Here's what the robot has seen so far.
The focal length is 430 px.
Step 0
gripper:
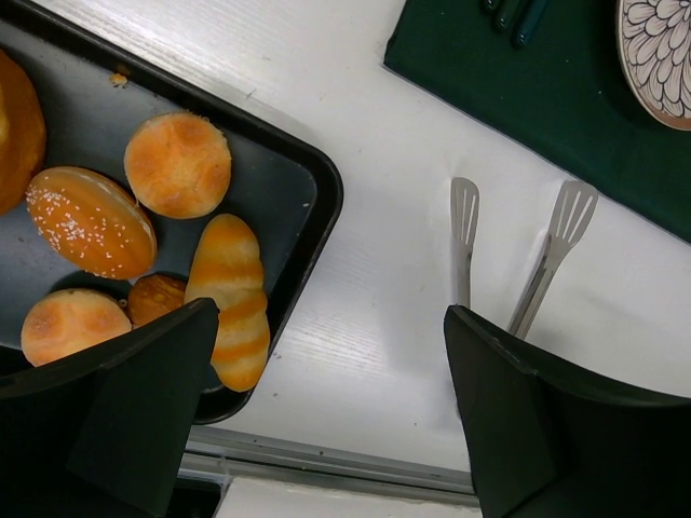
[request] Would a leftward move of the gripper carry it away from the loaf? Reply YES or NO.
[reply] NO
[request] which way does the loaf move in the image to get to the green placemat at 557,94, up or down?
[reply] up
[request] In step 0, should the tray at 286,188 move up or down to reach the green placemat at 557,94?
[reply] up
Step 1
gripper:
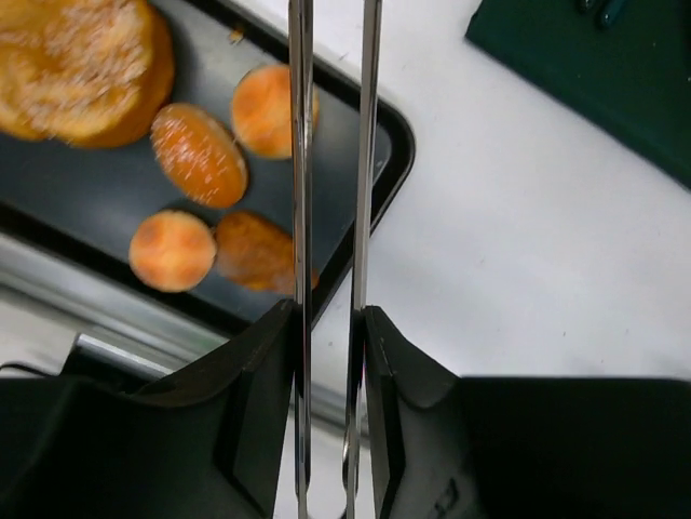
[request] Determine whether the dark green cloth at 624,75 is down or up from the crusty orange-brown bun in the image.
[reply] up
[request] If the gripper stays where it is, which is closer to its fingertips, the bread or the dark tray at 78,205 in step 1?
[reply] bread
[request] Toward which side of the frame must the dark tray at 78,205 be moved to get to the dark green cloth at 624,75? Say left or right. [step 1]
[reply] right
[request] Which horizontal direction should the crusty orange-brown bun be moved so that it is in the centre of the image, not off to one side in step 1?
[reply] right
